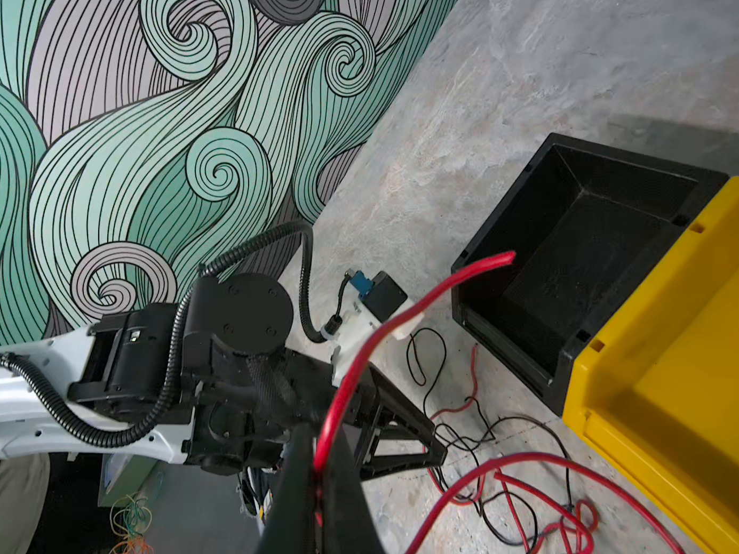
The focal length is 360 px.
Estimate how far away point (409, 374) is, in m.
0.418
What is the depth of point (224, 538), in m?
0.536
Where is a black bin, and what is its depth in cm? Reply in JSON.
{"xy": [596, 210], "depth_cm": 33.4}
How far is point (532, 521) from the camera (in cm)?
28.6
